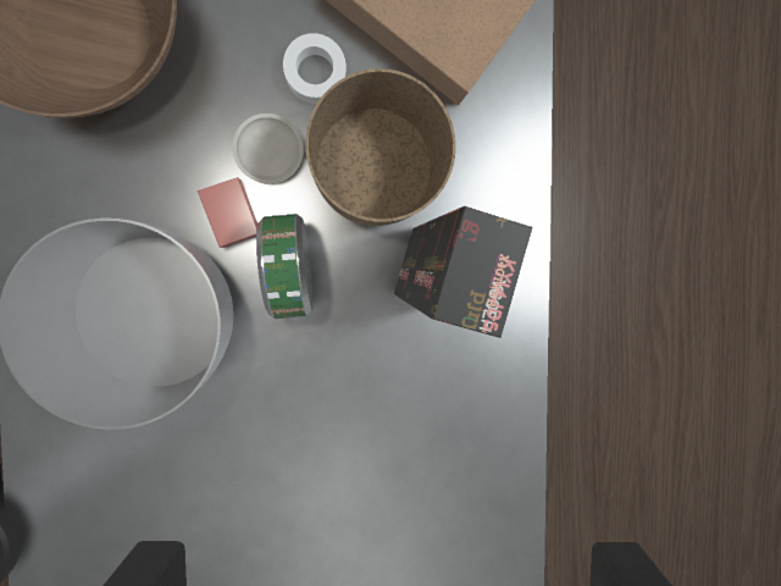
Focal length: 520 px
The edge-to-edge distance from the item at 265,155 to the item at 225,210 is 0.5 cm.
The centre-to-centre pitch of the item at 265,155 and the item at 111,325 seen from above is 17.6 cm.
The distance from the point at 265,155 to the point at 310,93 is 6.7 cm.
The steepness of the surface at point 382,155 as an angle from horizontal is 0°.
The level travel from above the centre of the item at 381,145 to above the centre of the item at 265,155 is 9.4 cm.
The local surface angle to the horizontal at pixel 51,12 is 0°.
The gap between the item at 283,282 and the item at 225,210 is 0.5 cm.
